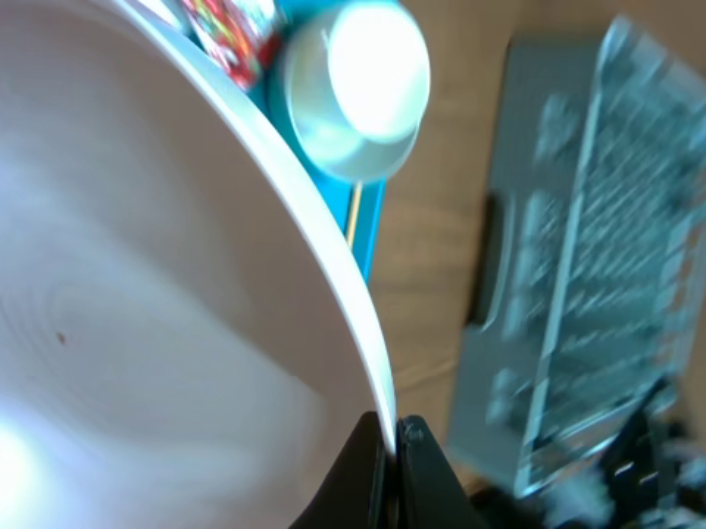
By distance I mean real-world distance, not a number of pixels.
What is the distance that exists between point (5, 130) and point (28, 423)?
7.9 cm

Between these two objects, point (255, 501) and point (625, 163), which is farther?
point (625, 163)

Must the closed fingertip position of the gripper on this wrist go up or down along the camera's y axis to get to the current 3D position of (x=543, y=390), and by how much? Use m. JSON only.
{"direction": "down", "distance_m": 0.097}

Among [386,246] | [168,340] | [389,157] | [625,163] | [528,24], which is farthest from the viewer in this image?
[625,163]

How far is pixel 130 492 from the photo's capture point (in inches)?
5.36

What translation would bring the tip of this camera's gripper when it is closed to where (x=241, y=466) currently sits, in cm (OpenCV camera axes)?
(-3.6, 1.8, 3.1)

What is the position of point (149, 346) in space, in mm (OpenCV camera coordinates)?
(-50, 20, 122)

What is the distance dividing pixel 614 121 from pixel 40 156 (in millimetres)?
622

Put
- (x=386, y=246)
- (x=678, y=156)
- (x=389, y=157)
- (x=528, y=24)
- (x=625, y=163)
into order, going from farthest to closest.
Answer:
(x=678, y=156), (x=625, y=163), (x=528, y=24), (x=386, y=246), (x=389, y=157)

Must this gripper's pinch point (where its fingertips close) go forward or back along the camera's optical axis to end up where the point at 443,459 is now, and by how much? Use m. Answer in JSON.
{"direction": "back", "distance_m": 0.023}

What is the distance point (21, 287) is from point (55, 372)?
0.97 inches

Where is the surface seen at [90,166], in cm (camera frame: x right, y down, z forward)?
(-5.5, -2.1, 10.6)

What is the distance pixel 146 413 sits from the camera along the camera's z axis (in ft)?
0.427

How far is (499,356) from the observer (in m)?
0.505

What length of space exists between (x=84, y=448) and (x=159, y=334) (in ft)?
0.156

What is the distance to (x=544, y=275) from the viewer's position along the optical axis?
1.527ft

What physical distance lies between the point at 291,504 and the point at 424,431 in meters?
0.056

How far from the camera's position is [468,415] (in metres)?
0.537

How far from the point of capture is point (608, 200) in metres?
0.594

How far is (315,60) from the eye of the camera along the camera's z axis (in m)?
0.273

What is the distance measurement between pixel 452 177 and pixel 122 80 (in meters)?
0.413

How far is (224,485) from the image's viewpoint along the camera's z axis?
129mm

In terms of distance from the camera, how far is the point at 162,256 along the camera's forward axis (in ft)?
0.361

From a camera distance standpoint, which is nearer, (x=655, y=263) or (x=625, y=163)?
(x=625, y=163)

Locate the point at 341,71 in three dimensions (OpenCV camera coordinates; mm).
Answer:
(-6, -108, 269)

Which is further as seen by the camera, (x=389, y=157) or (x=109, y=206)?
(x=389, y=157)

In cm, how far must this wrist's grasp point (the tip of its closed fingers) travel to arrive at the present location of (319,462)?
2.6
